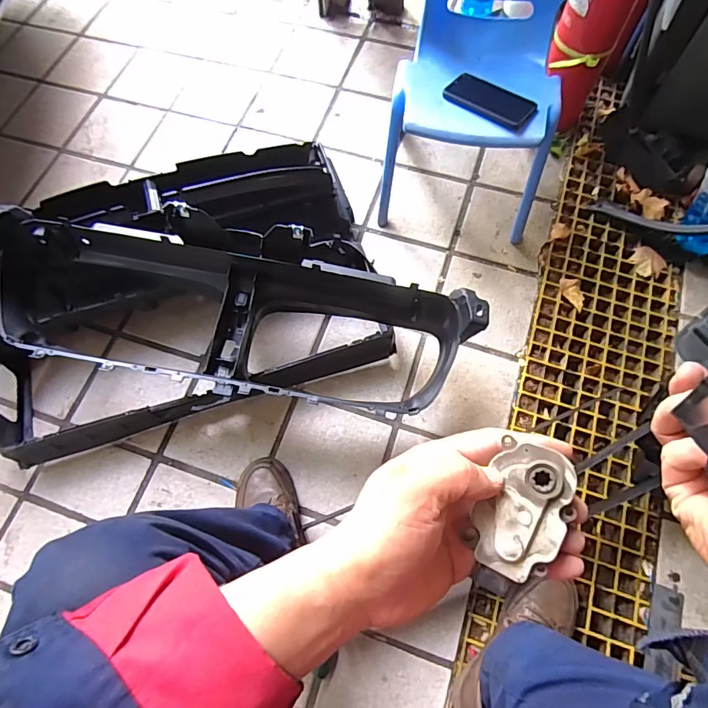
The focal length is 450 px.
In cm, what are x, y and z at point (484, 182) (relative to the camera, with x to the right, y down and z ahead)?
(32.7, -42.9, 113.3)

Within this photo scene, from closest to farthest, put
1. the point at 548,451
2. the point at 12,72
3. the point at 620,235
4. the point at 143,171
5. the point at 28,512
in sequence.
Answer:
the point at 548,451 → the point at 28,512 → the point at 620,235 → the point at 143,171 → the point at 12,72

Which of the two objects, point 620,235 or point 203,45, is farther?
point 203,45

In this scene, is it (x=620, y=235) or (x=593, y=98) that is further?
(x=593, y=98)

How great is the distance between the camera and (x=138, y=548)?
0.351 meters

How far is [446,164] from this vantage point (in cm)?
116.2

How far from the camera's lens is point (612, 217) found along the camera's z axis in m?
1.083

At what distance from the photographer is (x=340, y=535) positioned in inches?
10.24

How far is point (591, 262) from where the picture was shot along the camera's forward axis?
105.5 cm

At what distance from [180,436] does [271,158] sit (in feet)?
2.000

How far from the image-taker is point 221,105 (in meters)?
1.247

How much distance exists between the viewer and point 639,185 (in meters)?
1.102

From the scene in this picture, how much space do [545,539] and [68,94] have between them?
1581 mm

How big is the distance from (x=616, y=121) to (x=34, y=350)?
1337 mm

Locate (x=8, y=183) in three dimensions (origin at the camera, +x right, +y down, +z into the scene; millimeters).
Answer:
(-992, -490, 1299)

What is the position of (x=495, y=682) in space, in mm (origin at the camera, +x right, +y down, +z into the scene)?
(187, 433, 596)

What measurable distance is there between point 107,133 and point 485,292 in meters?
1.103

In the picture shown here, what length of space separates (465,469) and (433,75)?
876mm

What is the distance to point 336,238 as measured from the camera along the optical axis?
2.968ft

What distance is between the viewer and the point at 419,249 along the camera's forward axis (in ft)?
3.500

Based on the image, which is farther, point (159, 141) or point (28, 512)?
point (159, 141)

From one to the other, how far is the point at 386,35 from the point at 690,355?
4.350 ft

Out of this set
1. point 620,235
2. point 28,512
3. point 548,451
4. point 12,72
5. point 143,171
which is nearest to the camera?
point 548,451
